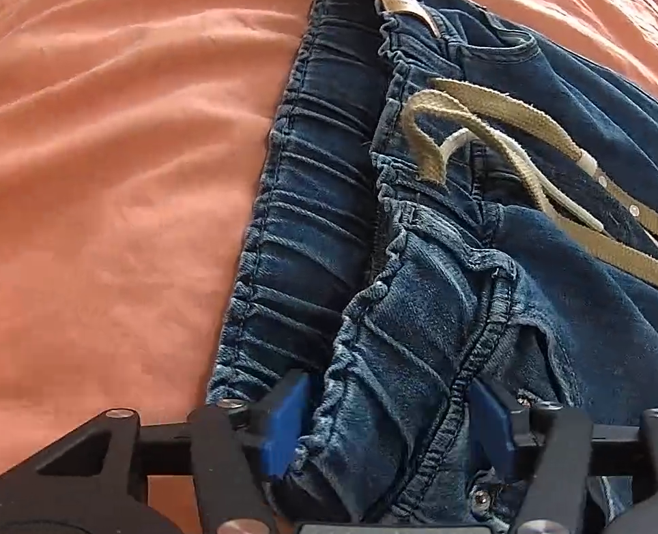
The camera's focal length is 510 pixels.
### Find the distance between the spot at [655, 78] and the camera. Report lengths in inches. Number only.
16.4

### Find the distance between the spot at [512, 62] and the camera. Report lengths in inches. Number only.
11.4

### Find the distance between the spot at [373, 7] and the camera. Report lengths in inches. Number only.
10.3

